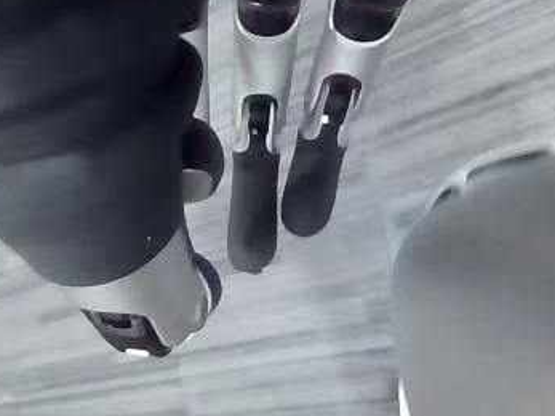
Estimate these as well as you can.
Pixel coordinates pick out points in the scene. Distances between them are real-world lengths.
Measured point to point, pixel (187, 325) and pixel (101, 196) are seven centimetres apart.
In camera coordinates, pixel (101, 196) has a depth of seven centimetres.
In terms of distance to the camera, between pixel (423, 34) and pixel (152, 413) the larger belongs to pixel (152, 413).
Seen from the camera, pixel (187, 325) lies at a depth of twelve centimetres.
